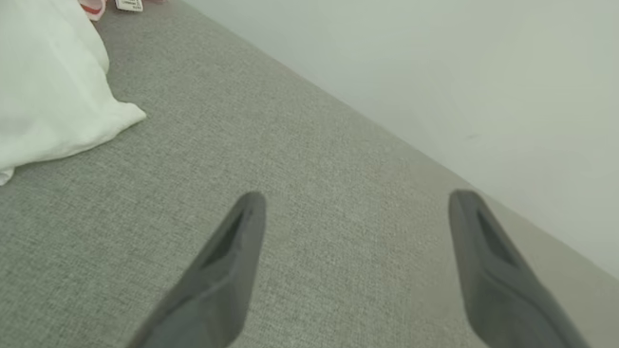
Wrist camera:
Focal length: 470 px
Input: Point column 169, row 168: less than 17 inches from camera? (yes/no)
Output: Yes
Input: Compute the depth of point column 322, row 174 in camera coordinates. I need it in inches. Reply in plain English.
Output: It's 12.8 inches away.
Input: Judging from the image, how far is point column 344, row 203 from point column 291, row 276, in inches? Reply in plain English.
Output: 3.3 inches or so.
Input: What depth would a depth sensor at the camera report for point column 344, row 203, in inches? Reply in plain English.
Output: Estimated at 12.3 inches.
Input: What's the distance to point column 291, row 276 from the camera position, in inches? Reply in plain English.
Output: 9.6 inches, roughly.
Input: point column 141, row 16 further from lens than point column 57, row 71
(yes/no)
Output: Yes
